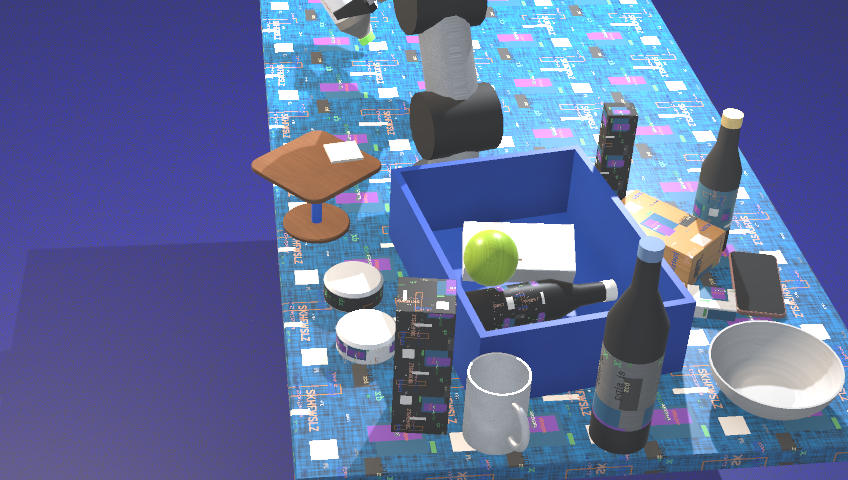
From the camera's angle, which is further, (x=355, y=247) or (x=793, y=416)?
(x=355, y=247)

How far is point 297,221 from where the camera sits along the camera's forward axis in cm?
207.5

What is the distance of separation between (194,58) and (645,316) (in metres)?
2.48

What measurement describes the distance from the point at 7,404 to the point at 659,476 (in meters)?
1.27

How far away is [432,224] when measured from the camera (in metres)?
2.07

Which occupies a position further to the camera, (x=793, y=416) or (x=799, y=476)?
(x=799, y=476)

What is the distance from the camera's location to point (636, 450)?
171.2 centimetres

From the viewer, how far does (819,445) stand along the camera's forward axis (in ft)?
5.71

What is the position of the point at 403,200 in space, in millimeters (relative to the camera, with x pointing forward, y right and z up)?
(1959, -30, 57)

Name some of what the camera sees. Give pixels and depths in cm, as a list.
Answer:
- phone (757, 284): 199.9 cm

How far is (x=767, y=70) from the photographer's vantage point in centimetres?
392.7

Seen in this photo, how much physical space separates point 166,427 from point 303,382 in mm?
914

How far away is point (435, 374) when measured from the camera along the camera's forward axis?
166.3 cm

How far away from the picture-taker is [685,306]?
1.77m

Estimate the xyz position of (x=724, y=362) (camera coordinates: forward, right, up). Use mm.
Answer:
(1831, 406, -165)

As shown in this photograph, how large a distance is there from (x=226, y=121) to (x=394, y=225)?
5.330 ft

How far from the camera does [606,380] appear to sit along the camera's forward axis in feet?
5.44

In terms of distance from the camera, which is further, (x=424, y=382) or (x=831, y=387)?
(x=831, y=387)
